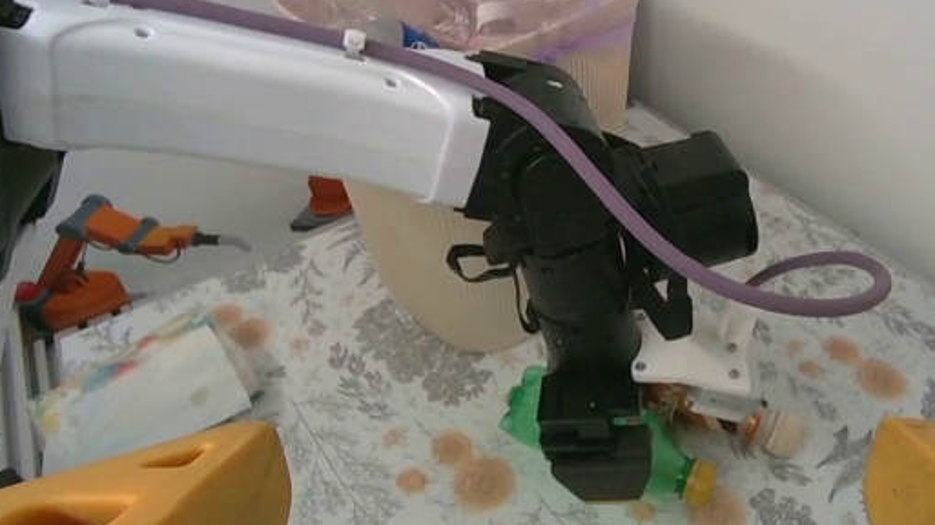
(1) Find: distance between gripper tips and the bin at (x=580, y=6). Give it in centimetres.
Solution: 44.3 centimetres
